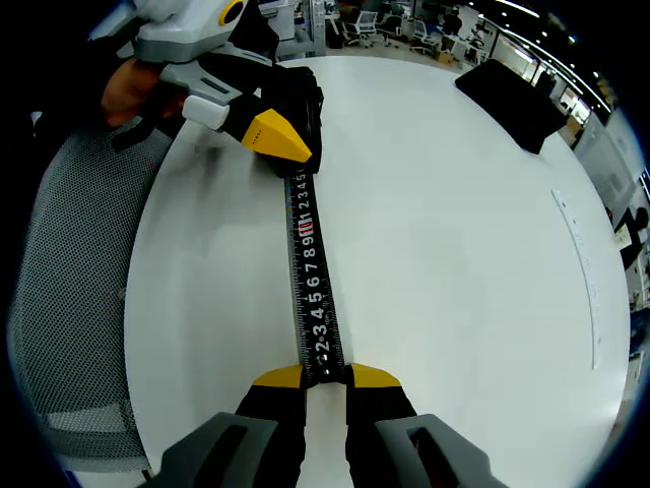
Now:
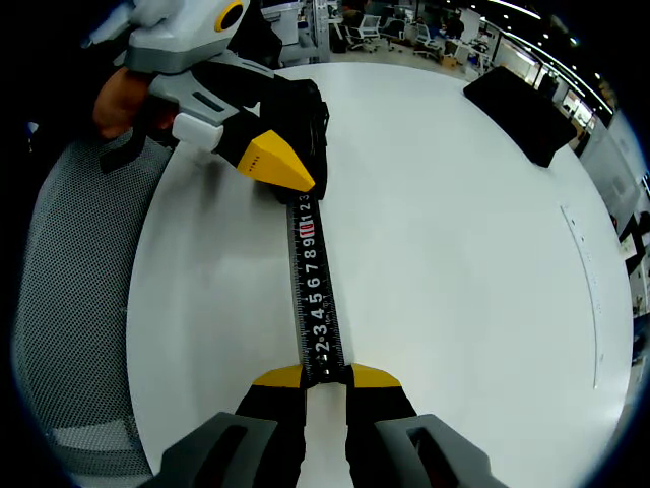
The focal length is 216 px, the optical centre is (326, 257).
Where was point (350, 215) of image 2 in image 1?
[344, 191]
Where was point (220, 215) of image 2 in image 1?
[221, 193]
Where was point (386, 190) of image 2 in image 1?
[378, 170]
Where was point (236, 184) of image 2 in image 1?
[235, 166]
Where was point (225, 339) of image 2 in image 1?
[223, 306]
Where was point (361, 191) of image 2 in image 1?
[354, 170]
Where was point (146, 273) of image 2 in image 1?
[147, 251]
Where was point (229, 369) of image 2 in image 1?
[224, 337]
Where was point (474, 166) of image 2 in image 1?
[464, 151]
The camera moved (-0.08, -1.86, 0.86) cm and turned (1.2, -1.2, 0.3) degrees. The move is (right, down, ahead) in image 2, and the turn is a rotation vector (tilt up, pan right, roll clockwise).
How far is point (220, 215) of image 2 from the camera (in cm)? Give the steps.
Match in image 1: (221, 193)
Lens distortion: too large to triangulate
Depth ≈ 17.6 cm
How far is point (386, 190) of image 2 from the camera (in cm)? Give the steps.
Match in image 1: (378, 170)
Lens distortion: too large to triangulate
Depth ≈ 17.1 cm
